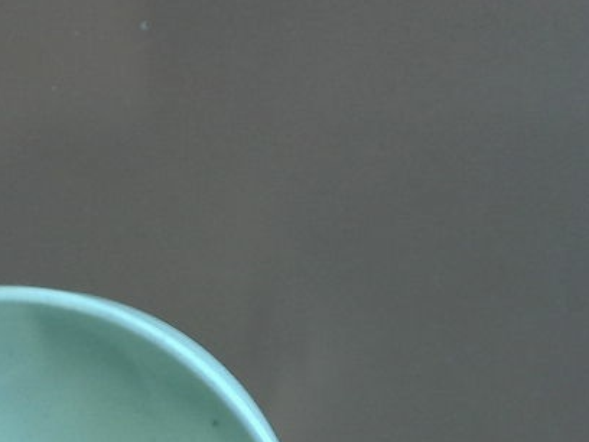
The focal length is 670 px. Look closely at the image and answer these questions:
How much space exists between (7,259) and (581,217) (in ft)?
0.676

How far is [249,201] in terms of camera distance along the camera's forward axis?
23.6 centimetres

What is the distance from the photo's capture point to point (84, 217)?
24.8 centimetres

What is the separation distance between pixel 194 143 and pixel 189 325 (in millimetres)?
66

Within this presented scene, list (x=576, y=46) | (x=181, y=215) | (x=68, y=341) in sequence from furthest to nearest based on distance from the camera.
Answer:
(x=181, y=215), (x=576, y=46), (x=68, y=341)

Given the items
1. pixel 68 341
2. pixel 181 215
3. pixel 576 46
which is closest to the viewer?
pixel 68 341

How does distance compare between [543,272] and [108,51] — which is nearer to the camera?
[543,272]

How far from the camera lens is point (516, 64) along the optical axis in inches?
8.64

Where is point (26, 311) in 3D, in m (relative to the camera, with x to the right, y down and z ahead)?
(-0.072, 0.024, 0.176)

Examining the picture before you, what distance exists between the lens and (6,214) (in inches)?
9.97

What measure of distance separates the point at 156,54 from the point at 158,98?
0.016m

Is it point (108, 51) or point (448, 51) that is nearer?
point (448, 51)

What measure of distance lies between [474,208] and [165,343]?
0.109 metres

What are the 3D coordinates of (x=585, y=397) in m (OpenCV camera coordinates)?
(0.092, 0.056, 0.220)

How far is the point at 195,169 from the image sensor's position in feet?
0.785

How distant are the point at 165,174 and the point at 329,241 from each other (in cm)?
6.5

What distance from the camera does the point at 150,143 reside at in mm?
242

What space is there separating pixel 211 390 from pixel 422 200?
3.66 inches

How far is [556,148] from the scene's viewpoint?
0.717ft

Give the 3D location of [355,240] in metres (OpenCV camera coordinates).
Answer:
(0.021, 0.007, 0.230)

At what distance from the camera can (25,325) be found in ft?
0.580

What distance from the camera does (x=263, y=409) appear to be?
23.8 centimetres

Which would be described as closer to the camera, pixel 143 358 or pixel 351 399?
pixel 143 358
